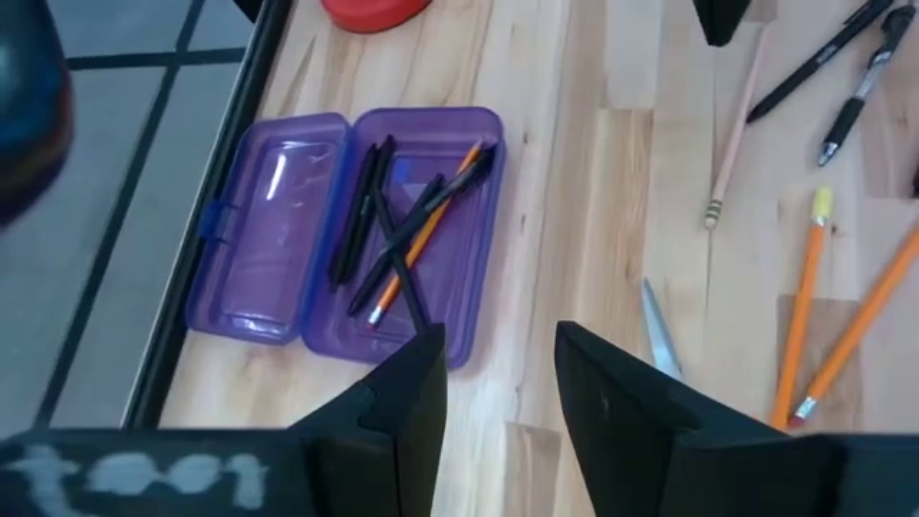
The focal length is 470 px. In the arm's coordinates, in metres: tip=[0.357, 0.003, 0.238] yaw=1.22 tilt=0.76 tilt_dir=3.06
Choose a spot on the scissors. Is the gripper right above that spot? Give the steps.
Scissors: at (662, 342)
Where the gripper would land: (564, 412)
Gap right in the picture ≈ 0.070 m
Gap up in the picture ≈ 0.044 m
Picture right, in the arm's axes = (cos(yaw), sin(yaw)) = (cos(1.22), sin(1.22)) = (0.344, 0.939)
Picture up, in the arm's axes = (-sin(yaw), cos(yaw)) = (-0.939, 0.344)
Move = gap right × picture right + gap up × picture up = 0.070 × (0.344, 0.939) + 0.044 × (-0.939, 0.344) = (-0.017, 0.081) m
New position = tip + move = (0.357, 0.003) + (-0.017, 0.081) = (0.340, 0.084) m
Length of the move = √((-0.017)² + 0.081²) = 0.083 m
Lined up (within 0.02 m)? 0.083 ≥ 0.02, so no
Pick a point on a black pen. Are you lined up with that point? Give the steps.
Black pen: at (777, 95)
Where the gripper would land: (564, 412)
Gap right in the picture ≈ 0.176 m
Gap up in the picture ≈ 0.222 m
Picture right, in the arm's axes = (cos(yaw), sin(yaw)) = (cos(1.22), sin(1.22)) = (0.344, 0.939)
Picture up, in the arm's axes = (-sin(yaw), cos(yaw)) = (-0.939, 0.344)
Move = gap right × picture right + gap up × picture up = 0.176 × (0.344, 0.939) + 0.222 × (-0.939, 0.344) = (-0.148, 0.242) m
New position = tip + move = (0.357, 0.003) + (-0.148, 0.242) = (0.209, 0.245) m
Length of the move = √((-0.148)² + 0.242²) = 0.284 m
Lined up (within 0.02 m)? 0.284 ≥ 0.02, so no
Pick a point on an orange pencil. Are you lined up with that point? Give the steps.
Orange pencil: at (892, 279)
Where the gripper would land: (564, 412)
Gap right in the picture ≈ 0.213 m
Gap up in the picture ≈ 0.076 m
Picture right, in the arm's axes = (cos(yaw), sin(yaw)) = (cos(1.22), sin(1.22)) = (0.344, 0.939)
Picture up, in the arm's axes = (-sin(yaw), cos(yaw)) = (-0.939, 0.344)
Move = gap right × picture right + gap up × picture up = 0.213 × (0.344, 0.939) + 0.076 × (-0.939, 0.344) = (0.002, 0.226) m
New position = tip + move = (0.357, 0.003) + (0.002, 0.226) = (0.359, 0.229) m
Length of the move = √(0.002² + 0.226²) = 0.226 m
Lined up (within 0.02 m)? 0.226 ≥ 0.02, so no
